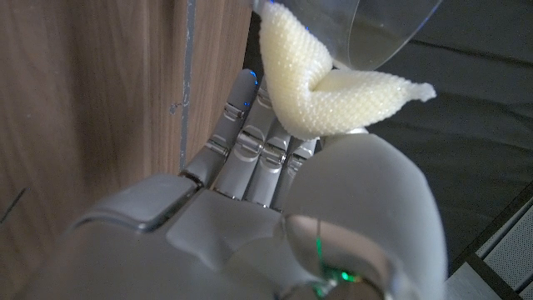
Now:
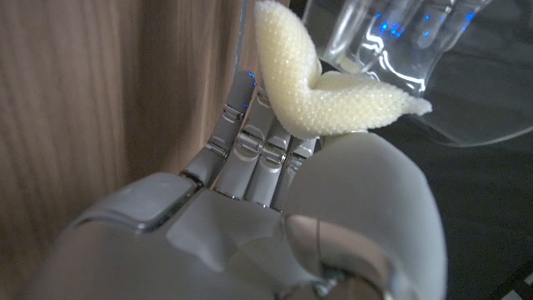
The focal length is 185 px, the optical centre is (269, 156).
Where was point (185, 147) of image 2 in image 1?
[121, 130]
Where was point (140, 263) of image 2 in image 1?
on the gripper
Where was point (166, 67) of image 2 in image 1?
[76, 28]
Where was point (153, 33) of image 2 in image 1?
out of view
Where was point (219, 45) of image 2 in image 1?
[160, 13]
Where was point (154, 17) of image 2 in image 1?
out of view
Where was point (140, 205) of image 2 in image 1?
on the gripper
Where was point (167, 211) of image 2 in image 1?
on the gripper
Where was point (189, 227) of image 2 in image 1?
on the gripper
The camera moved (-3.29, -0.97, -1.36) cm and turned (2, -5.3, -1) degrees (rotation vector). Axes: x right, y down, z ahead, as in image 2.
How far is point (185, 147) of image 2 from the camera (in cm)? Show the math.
In image 1: (121, 130)
Lens distortion: small
With the camera's turn undone = (121, 130) rotated by (-2, 5.3, 1) degrees = (148, 136)
Disparity in x = 148 − 185 = -37 px
Pixels from centre = 148 − 269 = -121 px
Depth = (focal length × move right − pixels from centre × move ahead) / disparity = (185 × (-3.29) − (-121) × (-1.36)) / (-37) = (-608.65 − 164.56) / (-37) = -773.21 / (-37) = 20.9 cm
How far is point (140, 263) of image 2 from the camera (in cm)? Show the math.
In image 1: it moves with the camera, so can't triangulate
Estimated depth ≈ 4.8 cm
